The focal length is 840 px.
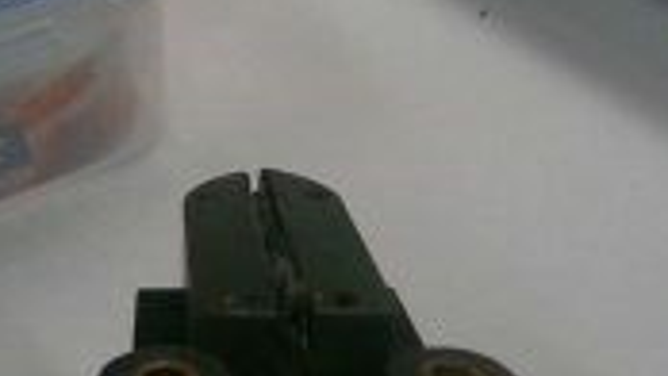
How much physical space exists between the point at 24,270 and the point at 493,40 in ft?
0.449

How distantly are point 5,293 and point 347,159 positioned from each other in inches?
3.47

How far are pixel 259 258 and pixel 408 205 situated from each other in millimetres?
117

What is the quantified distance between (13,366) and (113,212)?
4.3cm

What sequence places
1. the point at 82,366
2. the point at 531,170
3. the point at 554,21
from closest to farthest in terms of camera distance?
the point at 82,366 → the point at 531,170 → the point at 554,21

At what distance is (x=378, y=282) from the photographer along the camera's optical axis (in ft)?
0.284

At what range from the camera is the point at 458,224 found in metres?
0.203

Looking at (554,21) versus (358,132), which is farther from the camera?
(554,21)

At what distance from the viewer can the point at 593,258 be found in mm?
201

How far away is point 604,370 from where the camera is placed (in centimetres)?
18.7

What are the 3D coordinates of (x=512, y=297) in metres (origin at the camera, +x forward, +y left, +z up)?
(0.194, -0.038, -0.024)

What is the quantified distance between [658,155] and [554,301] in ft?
0.166

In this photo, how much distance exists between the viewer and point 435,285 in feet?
0.635

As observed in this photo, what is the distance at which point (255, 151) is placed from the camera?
20.9 cm

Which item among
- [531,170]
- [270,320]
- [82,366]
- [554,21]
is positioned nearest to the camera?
[270,320]

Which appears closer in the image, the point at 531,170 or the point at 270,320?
the point at 270,320

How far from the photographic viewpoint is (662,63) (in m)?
0.236

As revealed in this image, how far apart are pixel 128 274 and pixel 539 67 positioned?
0.120 metres

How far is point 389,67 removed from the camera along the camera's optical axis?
0.227 meters

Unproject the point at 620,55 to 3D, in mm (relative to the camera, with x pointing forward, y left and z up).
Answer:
(236, -73, 35)

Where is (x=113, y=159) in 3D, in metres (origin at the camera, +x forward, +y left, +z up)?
(0.203, 0.055, 0.007)

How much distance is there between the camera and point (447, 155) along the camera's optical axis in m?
0.213

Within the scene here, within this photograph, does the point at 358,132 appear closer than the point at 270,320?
No
